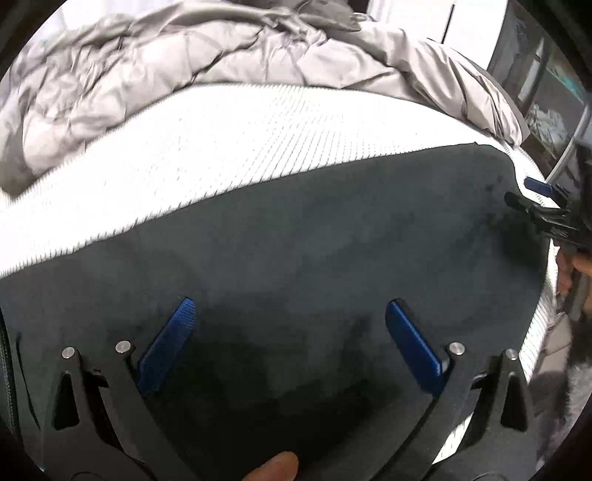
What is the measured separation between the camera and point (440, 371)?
0.183ft

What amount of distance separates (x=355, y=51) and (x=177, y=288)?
69.0 cm

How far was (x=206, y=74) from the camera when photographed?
0.407m

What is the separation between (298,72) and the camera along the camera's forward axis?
0.450 meters

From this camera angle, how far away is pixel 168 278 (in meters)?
0.188

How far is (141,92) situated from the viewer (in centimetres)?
33.7

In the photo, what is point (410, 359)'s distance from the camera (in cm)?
8.1

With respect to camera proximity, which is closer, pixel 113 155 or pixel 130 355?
pixel 130 355

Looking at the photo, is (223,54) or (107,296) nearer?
(107,296)

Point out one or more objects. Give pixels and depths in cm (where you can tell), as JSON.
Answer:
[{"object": "crumpled grey duvet", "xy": [185, 70], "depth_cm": 37.5}, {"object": "white textured mattress", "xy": [222, 148]}]

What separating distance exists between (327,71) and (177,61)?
36.9 centimetres

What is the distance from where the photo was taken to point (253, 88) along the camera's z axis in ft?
1.489

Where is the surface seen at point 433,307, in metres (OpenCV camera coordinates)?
(0.138, 0.070, 0.174)

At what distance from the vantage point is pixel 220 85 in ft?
1.474

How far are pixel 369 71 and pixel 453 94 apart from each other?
0.275 meters

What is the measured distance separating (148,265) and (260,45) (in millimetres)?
579

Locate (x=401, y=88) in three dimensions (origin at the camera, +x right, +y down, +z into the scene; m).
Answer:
(0.324, -0.421, 0.492)

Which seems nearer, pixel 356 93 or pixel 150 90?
pixel 150 90
